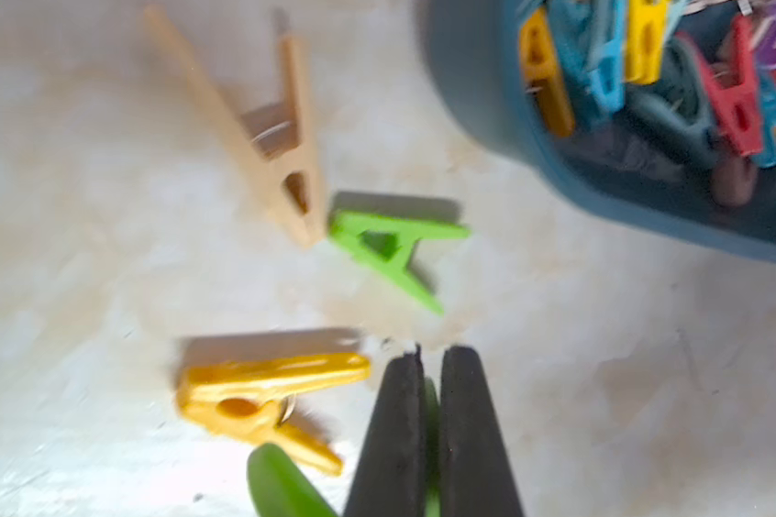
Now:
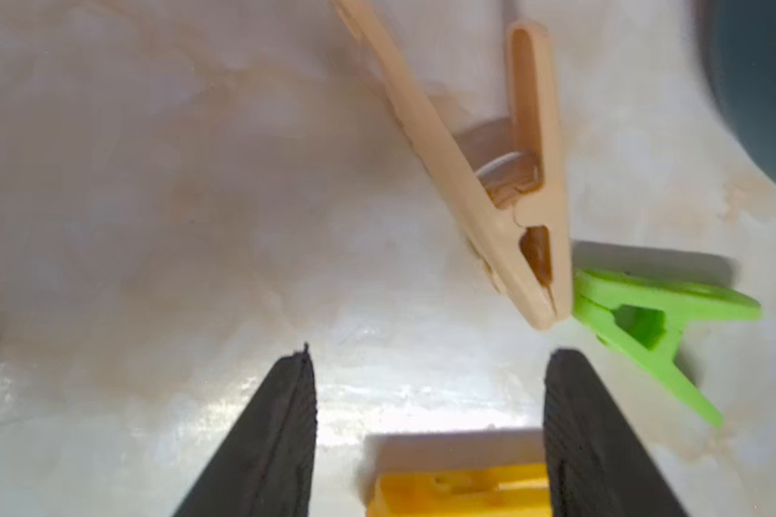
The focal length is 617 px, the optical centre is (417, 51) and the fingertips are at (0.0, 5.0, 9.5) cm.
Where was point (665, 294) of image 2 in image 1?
[399, 222]
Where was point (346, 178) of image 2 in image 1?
[158, 148]
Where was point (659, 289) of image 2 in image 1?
[395, 219]
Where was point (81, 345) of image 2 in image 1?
out of view
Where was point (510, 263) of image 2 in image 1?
[276, 201]
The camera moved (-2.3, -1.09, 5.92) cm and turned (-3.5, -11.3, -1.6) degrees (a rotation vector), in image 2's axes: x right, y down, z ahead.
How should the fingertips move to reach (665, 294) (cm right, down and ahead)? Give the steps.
Same point in image 1: (399, 222)
Lens distortion: small
Corrected for the turn = (399, 222) rotated by (3.5, 11.3, 1.6) degrees = (517, 185)
Shift in x = 517 − 665 = -148 px
Pixels from centre = 517 − 417 = 100 px
Depth = (focal length × move right − pixels from centre × move ahead) ÷ shift = (617 × (-2.3) − 100 × 5.92) ÷ (-148) = (-1419.1 − 592) ÷ (-148) = -2011.1 ÷ (-148) = 13.6 cm
Right of the camera ≈ 5.5 cm
Down from the camera ≈ 5.0 cm
From the fingertips = (right, down, depth) − fingertips = (5.5, 5.0, 13.6) − (0.0, 5.0, 9.5) = (5.5, 0.0, 4.1) cm
Between the fingers? no
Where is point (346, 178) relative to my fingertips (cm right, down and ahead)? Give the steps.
Same point in image 1: (158, 148)
Lens distortion: small
Corrected for the turn = (158, 148) rotated by (3.5, 11.3, 1.6) degrees = (291, 100)
Shift in y = 100 − 178 = -78 px
Pixels from centre = 100 − 51 = 49 px
Depth = (focal length × move down − pixels from centre × move ahead) ÷ shift = (617 × (-1.09) − 49 × 5.92) ÷ (-78) = (-672.53 − 290.08) ÷ (-78) = -962.61 ÷ (-78) = 12.3 cm
Right of the camera = (x − centre x) × depth ÷ focal length = (346 − 417) × 12.3 ÷ 617 = -1.4 cm
Down from the camera = (y − centre y) × depth ÷ focal length = (178 − 51) × 12.3 ÷ 617 = 2.5 cm
From the fingertips = (right, down, depth) − fingertips = (-1.4, 2.5, 12.3) − (0.0, 5.0, 9.5) = (-1.4, -2.5, 2.8) cm
Between the fingers? no
